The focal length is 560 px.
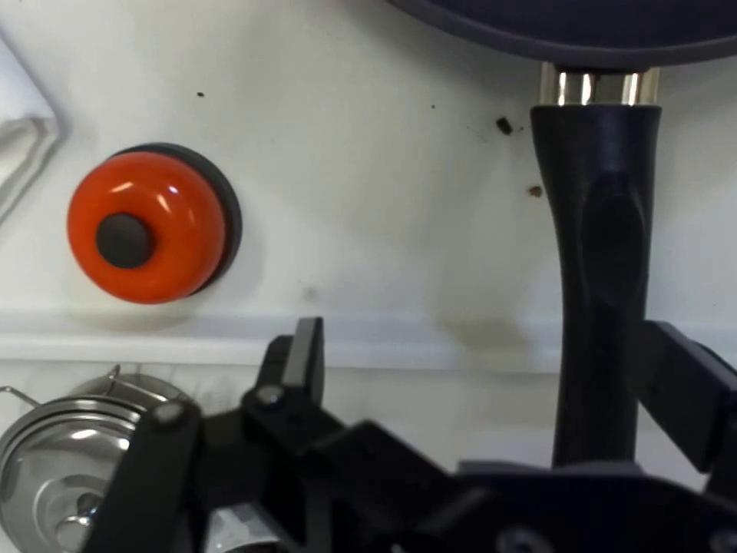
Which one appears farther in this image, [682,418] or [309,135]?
[309,135]

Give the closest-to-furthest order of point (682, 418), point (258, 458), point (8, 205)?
point (258, 458), point (682, 418), point (8, 205)

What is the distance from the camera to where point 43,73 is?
0.797 feet

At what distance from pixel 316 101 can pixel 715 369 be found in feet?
0.589

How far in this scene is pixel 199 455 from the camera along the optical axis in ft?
0.324

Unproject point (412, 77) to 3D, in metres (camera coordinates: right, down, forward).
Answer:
(0.019, -0.084, 0.237)

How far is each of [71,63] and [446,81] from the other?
161 millimetres

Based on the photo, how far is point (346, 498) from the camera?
90mm

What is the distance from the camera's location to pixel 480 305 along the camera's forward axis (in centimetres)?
26.3

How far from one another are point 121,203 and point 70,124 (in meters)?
0.060

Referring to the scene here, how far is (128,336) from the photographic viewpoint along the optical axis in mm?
261

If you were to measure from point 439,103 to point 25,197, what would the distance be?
0.191 metres

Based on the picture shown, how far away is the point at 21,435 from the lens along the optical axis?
24.6 centimetres

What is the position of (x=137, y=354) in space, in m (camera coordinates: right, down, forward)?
(-0.105, 0.035, 0.256)

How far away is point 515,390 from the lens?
0.893ft

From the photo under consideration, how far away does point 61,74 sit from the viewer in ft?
0.798

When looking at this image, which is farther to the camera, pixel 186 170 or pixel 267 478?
pixel 186 170

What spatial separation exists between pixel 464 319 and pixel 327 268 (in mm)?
69

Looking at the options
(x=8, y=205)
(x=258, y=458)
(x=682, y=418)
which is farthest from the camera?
(x=8, y=205)

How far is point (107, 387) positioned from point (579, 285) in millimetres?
219

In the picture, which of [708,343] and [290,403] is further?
[708,343]

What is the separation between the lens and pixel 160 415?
104 mm

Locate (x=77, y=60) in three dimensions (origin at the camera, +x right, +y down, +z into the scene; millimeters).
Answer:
(-125, -93, 241)
